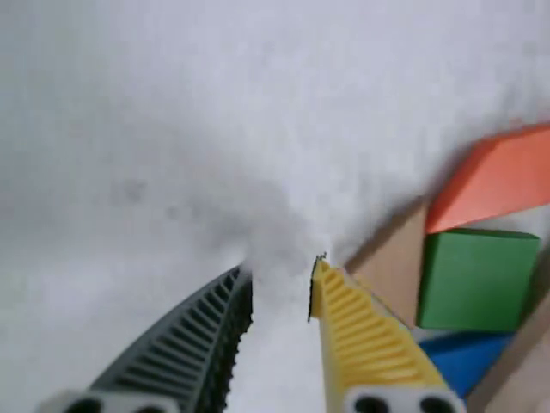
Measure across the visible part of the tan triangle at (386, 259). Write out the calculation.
Actual size ≈ 2.2 cm
Opposite edges: (353, 256), (421, 264)
Size in the image = √((421 − 353)² + (264 − 256)²) = 68 px
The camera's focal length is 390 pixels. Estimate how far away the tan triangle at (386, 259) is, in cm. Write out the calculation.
Distance from the camera = focal length × actual size ÷ size in the image = 390 × 2.2 ÷ 68 = 12.6 cm
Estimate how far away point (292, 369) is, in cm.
15.3
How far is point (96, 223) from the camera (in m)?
0.132
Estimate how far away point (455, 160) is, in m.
0.125
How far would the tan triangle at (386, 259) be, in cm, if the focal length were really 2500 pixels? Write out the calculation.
Distance from the camera = focal length × actual size ÷ size in the image = 2500 × 2.2 ÷ 68 = 80.9 cm
